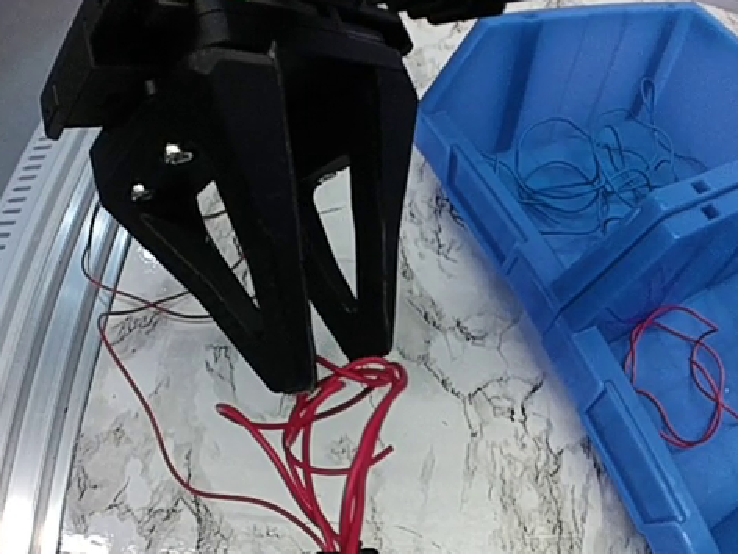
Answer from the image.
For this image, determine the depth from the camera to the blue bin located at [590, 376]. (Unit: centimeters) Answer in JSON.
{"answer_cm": 23.1}
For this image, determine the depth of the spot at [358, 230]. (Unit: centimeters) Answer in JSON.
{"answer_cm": 14.8}
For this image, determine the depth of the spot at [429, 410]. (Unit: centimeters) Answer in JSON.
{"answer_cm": 27.3}
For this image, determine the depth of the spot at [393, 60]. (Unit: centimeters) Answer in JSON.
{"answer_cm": 14.4}
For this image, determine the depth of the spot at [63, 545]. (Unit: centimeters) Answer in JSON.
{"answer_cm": 22.2}
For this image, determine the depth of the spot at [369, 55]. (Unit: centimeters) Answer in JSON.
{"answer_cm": 13.7}
